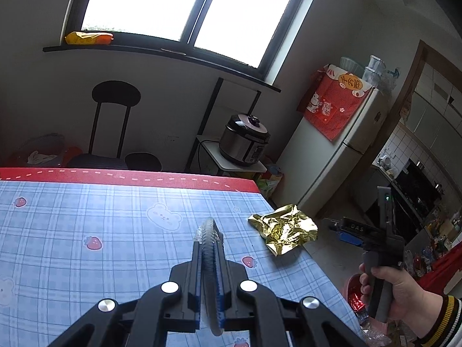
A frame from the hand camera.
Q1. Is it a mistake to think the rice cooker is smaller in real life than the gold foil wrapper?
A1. Yes.

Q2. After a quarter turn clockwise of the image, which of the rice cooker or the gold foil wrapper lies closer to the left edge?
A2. The gold foil wrapper.

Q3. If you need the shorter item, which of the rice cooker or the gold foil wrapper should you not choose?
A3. The rice cooker.

